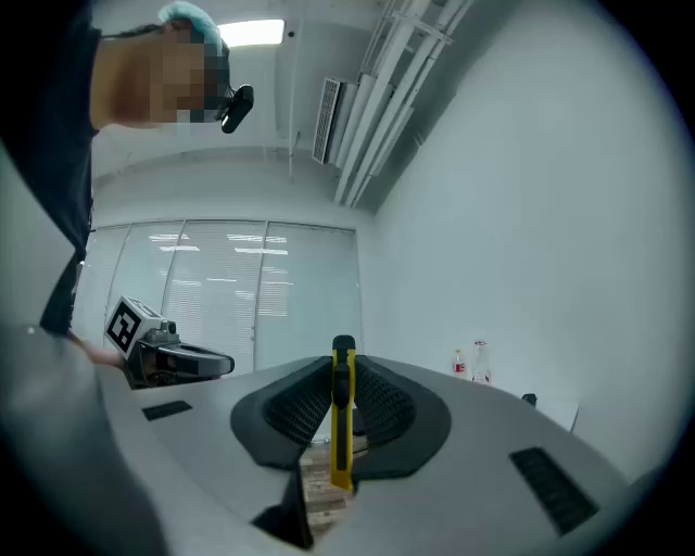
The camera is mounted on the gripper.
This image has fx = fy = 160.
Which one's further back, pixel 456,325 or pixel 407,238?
pixel 407,238

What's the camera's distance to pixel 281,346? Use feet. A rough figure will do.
5 ft

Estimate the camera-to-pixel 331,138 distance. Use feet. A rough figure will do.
5 ft

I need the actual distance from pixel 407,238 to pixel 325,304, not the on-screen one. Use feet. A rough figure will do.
4 ft

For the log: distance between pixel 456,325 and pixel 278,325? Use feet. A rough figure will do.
5 ft

